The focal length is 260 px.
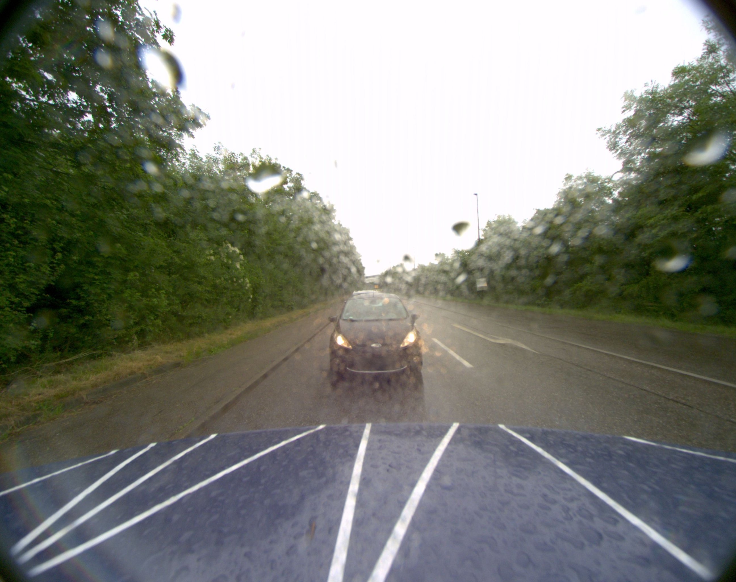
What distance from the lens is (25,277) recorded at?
3.90m

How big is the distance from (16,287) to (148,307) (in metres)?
2.18

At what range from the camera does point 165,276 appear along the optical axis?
8.10m

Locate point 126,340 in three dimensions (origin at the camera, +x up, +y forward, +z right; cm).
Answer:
(-98, 546, -513)

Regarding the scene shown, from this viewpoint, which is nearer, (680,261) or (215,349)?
(215,349)

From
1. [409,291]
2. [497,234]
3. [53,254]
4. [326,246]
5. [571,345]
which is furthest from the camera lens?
[409,291]

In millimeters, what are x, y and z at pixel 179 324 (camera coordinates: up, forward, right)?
(-952, 7977, -5880)

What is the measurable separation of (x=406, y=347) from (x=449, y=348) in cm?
316

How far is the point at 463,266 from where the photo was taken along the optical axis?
27.5 metres

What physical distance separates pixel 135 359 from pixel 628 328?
14920 mm

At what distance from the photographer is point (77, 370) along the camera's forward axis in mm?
4832

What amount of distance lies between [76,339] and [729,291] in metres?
17.9

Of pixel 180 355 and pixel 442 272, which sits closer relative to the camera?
pixel 180 355

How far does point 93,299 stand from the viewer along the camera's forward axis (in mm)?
4977

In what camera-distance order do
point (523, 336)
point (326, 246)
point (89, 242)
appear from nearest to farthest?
1. point (89, 242)
2. point (523, 336)
3. point (326, 246)

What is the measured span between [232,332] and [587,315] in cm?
1536

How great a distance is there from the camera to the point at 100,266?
5157 mm

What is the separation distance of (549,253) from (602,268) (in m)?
3.35

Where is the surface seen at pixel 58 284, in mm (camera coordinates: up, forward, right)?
(183, 5210, -6259)

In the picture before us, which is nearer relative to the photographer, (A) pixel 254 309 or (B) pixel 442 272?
(A) pixel 254 309

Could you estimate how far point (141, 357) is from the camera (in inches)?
241

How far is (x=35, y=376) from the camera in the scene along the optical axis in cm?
422

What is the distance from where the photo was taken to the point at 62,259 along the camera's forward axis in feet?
14.9
